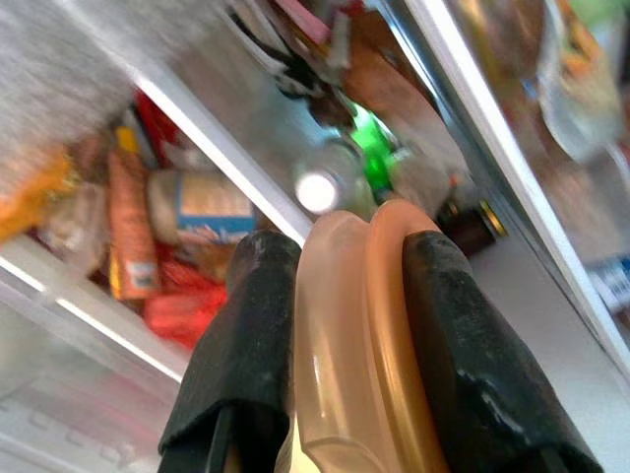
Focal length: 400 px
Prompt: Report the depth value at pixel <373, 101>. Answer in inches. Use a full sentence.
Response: Looking through the camera, pixel <373, 101> is about 20.4 in away.

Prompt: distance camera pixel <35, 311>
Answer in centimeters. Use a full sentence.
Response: The range from the camera to pixel <35, 311> is 38.4 cm.

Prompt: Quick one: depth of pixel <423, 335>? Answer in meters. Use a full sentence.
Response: The z-distance from the camera to pixel <423, 335> is 0.069 m.

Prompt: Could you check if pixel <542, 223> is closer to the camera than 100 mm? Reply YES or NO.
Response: NO

